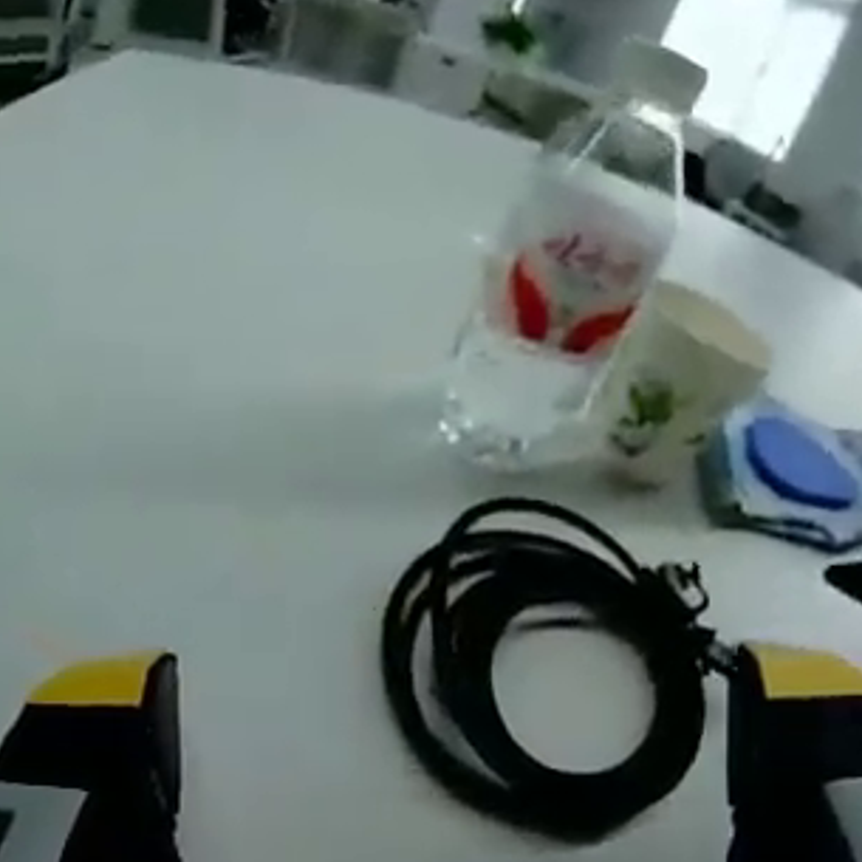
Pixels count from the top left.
Give me the width of the plastic bottle at <580, 250>, please. Measure in meters. No need to be exact. Answer in JSON.
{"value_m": 0.05}

How long would a straight line from the paper cup at <688, 363> to the plastic bottle at <580, 250> be? Measure in meters. No need to be exact. Answer in JSON.
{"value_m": 0.08}

